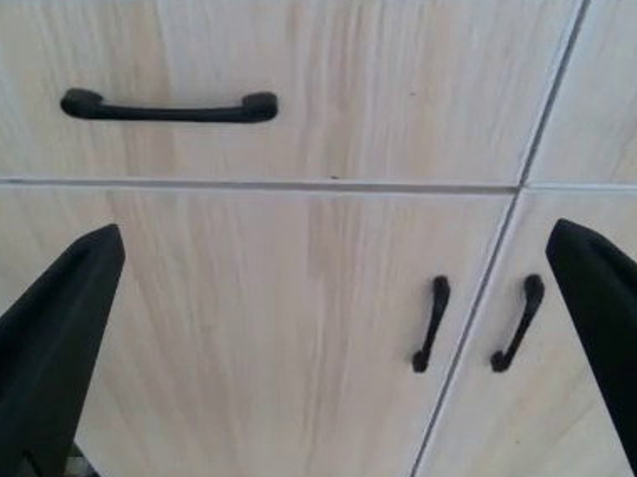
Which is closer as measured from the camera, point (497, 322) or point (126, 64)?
point (126, 64)

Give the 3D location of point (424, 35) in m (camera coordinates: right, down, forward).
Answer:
(0.058, -0.110, 0.304)

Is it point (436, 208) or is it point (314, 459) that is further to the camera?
point (314, 459)

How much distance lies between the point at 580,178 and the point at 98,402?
1.811 ft

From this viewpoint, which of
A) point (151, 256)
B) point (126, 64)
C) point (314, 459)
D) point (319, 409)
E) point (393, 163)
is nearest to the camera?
point (126, 64)

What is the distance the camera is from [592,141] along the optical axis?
0.360 metres

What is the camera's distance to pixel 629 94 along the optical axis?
33.8 centimetres

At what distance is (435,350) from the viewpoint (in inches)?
21.21

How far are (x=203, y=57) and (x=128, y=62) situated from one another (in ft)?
0.143

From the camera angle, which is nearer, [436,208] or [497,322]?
[436,208]

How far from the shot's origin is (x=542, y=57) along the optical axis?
317 millimetres

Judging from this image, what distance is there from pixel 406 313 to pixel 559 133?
8.14 inches

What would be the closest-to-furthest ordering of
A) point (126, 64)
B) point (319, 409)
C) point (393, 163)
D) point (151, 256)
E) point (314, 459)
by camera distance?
1. point (126, 64)
2. point (393, 163)
3. point (151, 256)
4. point (319, 409)
5. point (314, 459)

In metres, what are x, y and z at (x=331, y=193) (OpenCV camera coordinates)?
(0.009, -0.031, 0.386)

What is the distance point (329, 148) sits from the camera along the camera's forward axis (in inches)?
14.09

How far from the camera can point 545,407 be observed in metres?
0.634

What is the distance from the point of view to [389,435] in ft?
2.250

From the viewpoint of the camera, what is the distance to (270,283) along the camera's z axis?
0.459 metres

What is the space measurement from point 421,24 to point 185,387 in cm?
45.3

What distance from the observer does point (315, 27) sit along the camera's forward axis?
30.0 centimetres

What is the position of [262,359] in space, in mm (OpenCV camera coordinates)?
(-56, 122, 548)

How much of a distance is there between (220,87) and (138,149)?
2.93 inches

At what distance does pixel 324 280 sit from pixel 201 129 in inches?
6.69
